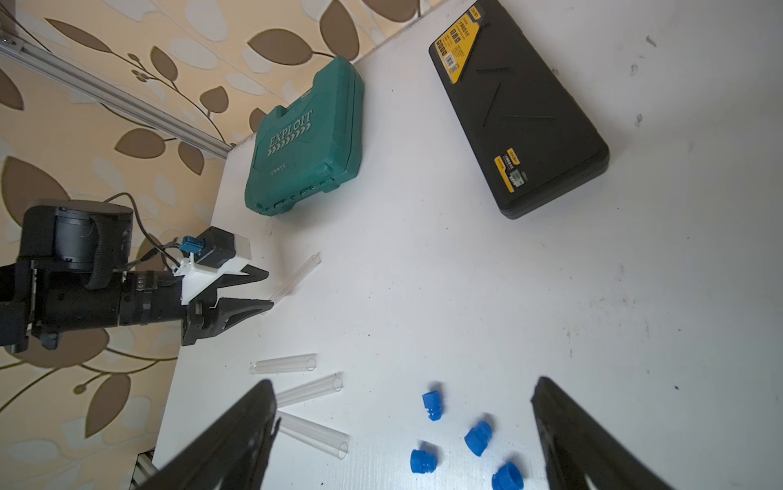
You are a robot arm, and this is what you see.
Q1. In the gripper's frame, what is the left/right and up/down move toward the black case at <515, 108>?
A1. Right by 107mm, up by 76mm.

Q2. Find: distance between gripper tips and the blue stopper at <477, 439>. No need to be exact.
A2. 173mm.

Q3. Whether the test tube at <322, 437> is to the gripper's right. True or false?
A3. False.

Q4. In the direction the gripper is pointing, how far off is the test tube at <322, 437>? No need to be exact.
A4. 131mm.

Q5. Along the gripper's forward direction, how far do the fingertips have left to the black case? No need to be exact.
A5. 220mm.

